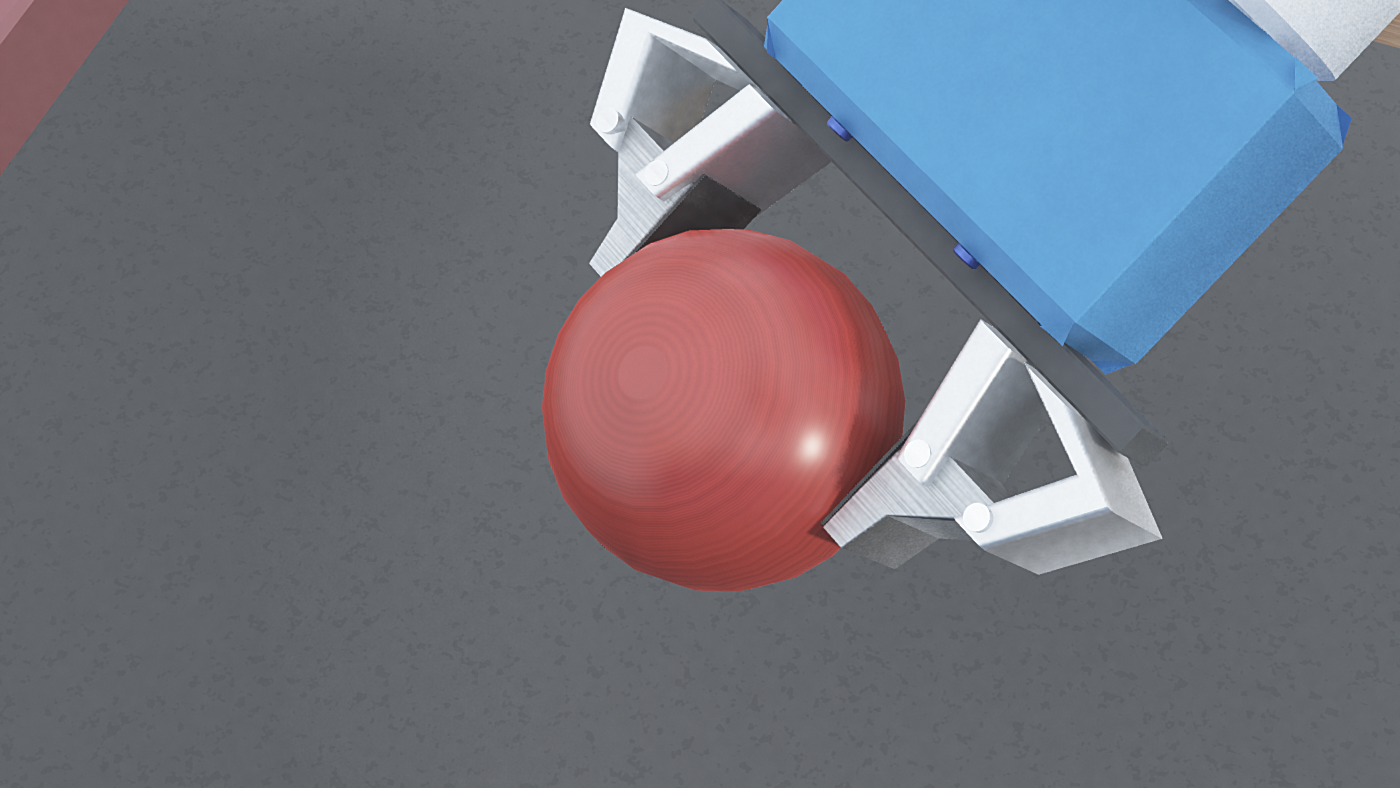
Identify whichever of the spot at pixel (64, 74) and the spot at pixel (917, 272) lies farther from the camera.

spot at pixel (64, 74)

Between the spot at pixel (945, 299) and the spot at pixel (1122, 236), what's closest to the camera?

spot at pixel (1122, 236)

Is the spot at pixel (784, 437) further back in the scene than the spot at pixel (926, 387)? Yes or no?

no

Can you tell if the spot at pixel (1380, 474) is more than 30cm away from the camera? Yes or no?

yes

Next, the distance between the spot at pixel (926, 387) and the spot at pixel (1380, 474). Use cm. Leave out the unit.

9.8

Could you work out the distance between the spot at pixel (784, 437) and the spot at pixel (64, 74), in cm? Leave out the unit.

91.5

